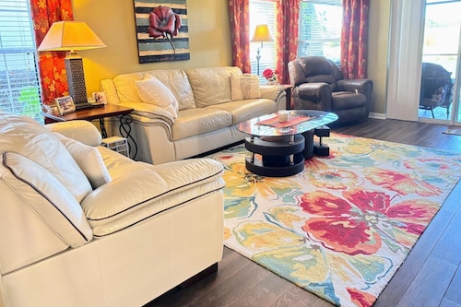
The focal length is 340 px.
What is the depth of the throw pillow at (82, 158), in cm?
160.6
